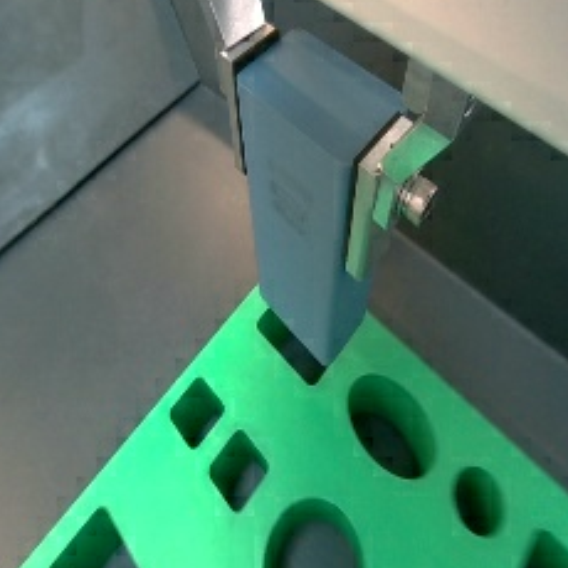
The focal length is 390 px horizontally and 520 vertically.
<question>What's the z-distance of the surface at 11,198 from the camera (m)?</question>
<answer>The camera is 0.38 m from the surface at 11,198.</answer>
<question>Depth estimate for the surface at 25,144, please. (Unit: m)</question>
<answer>I'd estimate 0.39 m.</answer>
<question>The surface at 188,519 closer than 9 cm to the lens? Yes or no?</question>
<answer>No</answer>
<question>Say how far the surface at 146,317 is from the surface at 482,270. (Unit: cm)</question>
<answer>My estimate is 28 cm.</answer>
